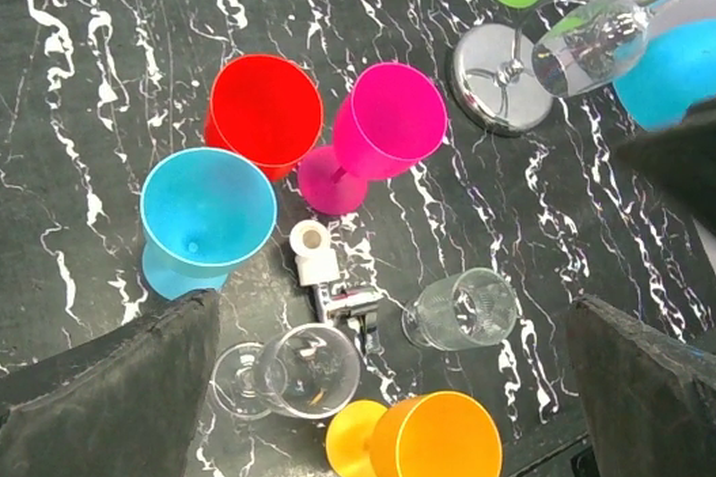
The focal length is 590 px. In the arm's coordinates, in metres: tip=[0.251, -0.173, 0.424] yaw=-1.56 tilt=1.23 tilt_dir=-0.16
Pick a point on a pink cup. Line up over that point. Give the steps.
Pink cup: pixel (391, 112)
Going straight down, the gripper lands at: (193, 388)
Offset right in the picture ~ 0.125 m
Offset up in the picture ~ 0.229 m
Picture right, in the arm's axes = (cos(yaw), sin(yaw)) = (cos(-1.56), sin(-1.56)) = (0.011, -1.000)
Picture up, in the arm's axes = (-sin(yaw), cos(yaw)) = (1.000, 0.011)
Move = offset right * picture right + offset up * picture up = 0.125 * (0.011, -1.000) + 0.229 * (1.000, 0.011) = (0.230, -0.122) m
Target = tip + move = (0.251, -0.173) + (0.230, -0.122) = (0.481, -0.295) m
Length of the move = sqrt(0.230**2 + (-0.122)**2) = 0.260 m
Already lined up (within 0.02 m)? 0.260 >= 0.02, so no
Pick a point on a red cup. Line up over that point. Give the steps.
Red cup: pixel (264, 118)
Going straight down, the gripper lands at: (193, 388)
Offset right in the picture ~ 0.020 m
Offset up in the picture ~ 0.206 m
Picture right, in the arm's axes = (cos(yaw), sin(yaw)) = (cos(-1.56), sin(-1.56)) = (0.011, -1.000)
Picture up, in the arm's axes = (-sin(yaw), cos(yaw)) = (1.000, 0.011)
Move = offset right * picture right + offset up * picture up = 0.020 * (0.011, -1.000) + 0.206 * (1.000, 0.011) = (0.206, -0.018) m
Target = tip + move = (0.251, -0.173) + (0.206, -0.018) = (0.457, -0.191) m
Length of the move = sqrt(0.206**2 + (-0.018)**2) = 0.207 m
Already lined up (within 0.02 m)? 0.207 >= 0.02, so no
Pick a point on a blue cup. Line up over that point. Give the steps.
Blue cup: pixel (208, 207)
Going straight down, the gripper lands at: (193, 388)
Offset right in the picture ~ -0.015 m (measured in the arm's xy plane; from this camera angle, the point appears right of the landing spot)
Offset up in the picture ~ 0.128 m
Picture right, in the arm's axes = (cos(yaw), sin(yaw)) = (cos(-1.56), sin(-1.56)) = (0.011, -1.000)
Picture up, in the arm's axes = (-sin(yaw), cos(yaw)) = (1.000, 0.011)
Move = offset right * picture right + offset up * picture up = -0.015 * (0.011, -1.000) + 0.128 * (1.000, 0.011) = (0.128, 0.016) m
Target = tip + move = (0.251, -0.173) + (0.128, 0.016) = (0.379, -0.157) m
Length of the move = sqrt(0.128**2 + 0.016**2) = 0.129 m
Already lined up (within 0.02 m)? 0.129 >= 0.02, so no
